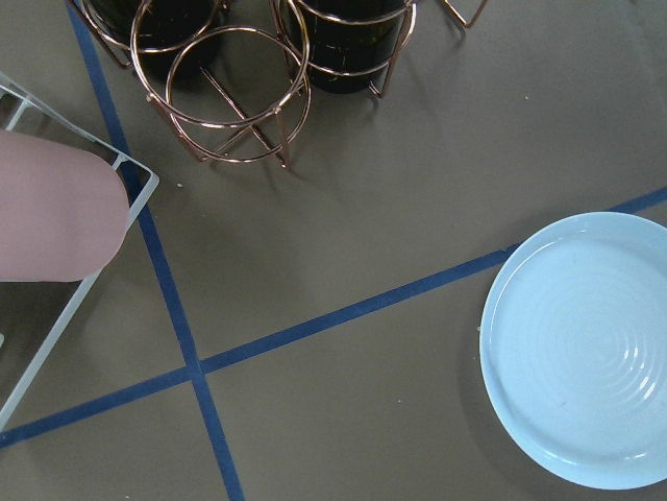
**How far away from the viewer does the spot at (8, 180) sit?**
approx. 20.1 cm

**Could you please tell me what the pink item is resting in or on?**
A white wire rack

**Which would the camera see as farther away: the spot at (447, 124) or the spot at (84, 266)?**
the spot at (447, 124)

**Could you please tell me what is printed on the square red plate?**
The plate in view is actually round and pale blue, with no printing visible on it.

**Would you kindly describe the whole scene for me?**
A grey surface crossed by dark blue lines holds a pale blue round plate on the right. At the left edge, a rounded pink item sits at a white rack, and at the top there is a copper-coloured wire holder with round rings and dark objects in some of them.

**How far does the camera sit from the plate near (584, 350)?**
approx. 34.8 cm

**If I'm looking through this camera, how far away is the spot at (593, 254)?**
approx. 35.4 cm

